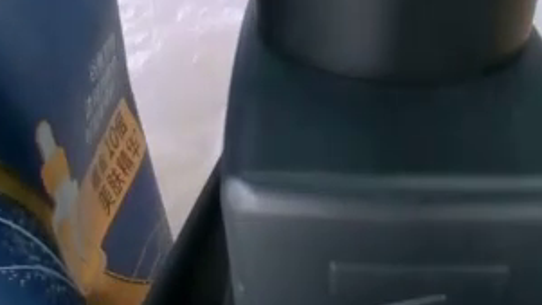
How far away does the spot at pixel (526, 76) sit from the point where this was shot? No need to be exact. Spell it out.

Sixty-three millimetres

Tell me how far into the scene the spot at pixel (341, 24) sits, measured from the camera. No need to be exact. Spell it out.

Sixty millimetres

Need depth of the spot at pixel (137, 239) from the camera. No need to be exact. Spell it out.

One hundred forty-five millimetres

closer one? the spot at pixel (512, 33) / the spot at pixel (99, 248)

The spot at pixel (512, 33)

I want to know how far the spot at pixel (321, 94) is from the camera. No need to be exact. Spell it out.

Sixty-two millimetres

